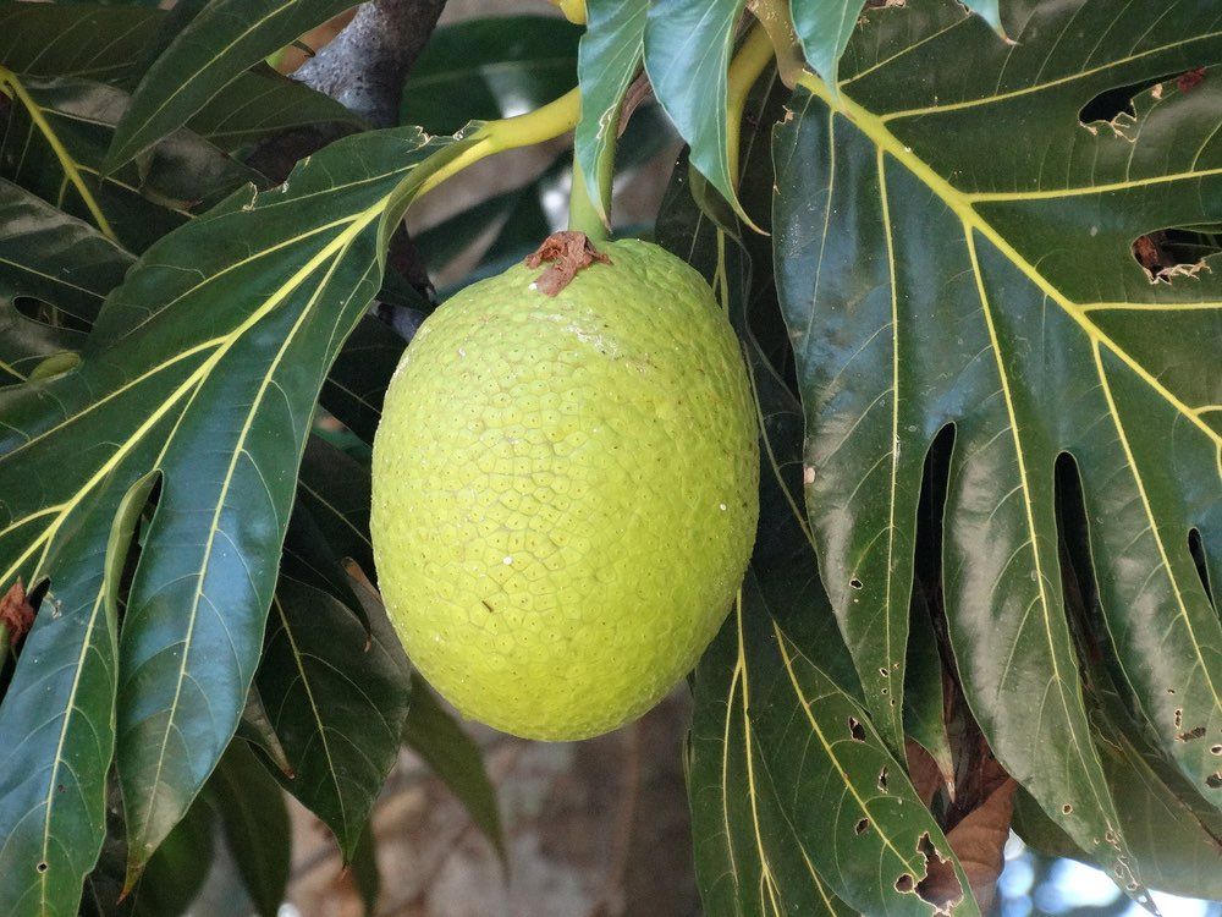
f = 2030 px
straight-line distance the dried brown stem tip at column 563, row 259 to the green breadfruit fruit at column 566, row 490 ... 9.9 cm
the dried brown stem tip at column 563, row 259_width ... 1.7 cm
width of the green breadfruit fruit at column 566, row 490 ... 13.1 cm
